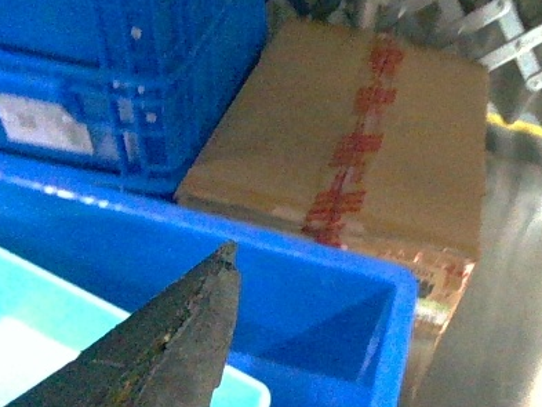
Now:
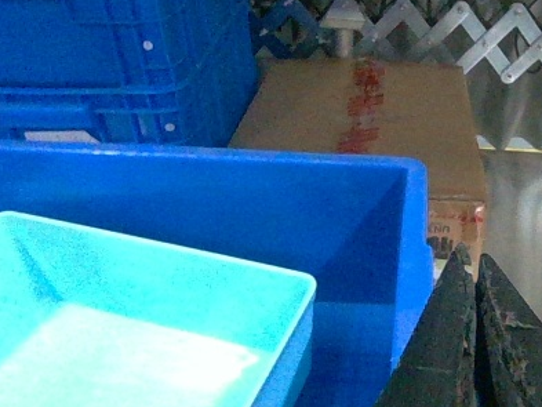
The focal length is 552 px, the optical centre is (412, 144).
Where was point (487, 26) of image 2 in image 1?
[526, 27]
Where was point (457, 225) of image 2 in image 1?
[441, 274]
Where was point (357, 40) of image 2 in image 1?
[381, 13]
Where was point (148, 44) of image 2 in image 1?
[136, 32]
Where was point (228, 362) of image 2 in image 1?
out of view
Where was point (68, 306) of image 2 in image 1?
[2, 319]
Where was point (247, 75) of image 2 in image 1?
[254, 37]
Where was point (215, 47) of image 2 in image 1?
[220, 19]
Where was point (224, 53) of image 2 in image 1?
[229, 21]
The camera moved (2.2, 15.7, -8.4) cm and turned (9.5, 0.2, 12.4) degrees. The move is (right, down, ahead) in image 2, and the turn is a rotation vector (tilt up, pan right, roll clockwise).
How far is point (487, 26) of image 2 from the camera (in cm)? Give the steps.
Match in image 1: (526, 27)
Lens distortion: small
Without the rotation = (526, 27) rotated by (-9.5, -0.2, -12.4) degrees = (504, 99)
Parallax in y = 99 - 26 = 73 px
Pixels from centre = 99 - 144 = -45 px
Depth = (focal length * move down - pixels from centre * move ahead) / parallax = (552 * 15.7 - (-45) * (-8.4)) / 73 = (8666.4 - 378) / 73 = 8288.4 / 73 = 113.5 cm
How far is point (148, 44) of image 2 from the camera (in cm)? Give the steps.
Match in image 1: (136, 32)
Lens distortion: small
Without the rotation = (136, 32) rotated by (-9.5, -0.2, -12.4) degrees = (129, 185)
Parallax in y = 185 - 44 = 141 px
Pixels from centre = 185 - 144 = 41 px
Depth = (focal length * move down - pixels from centre * move ahead) / parallax = (552 * 15.7 - 41 * (-8.4)) / 141 = (8666.4 - (-344.4)) / 141 = 9010.8 / 141 = 63.9 cm
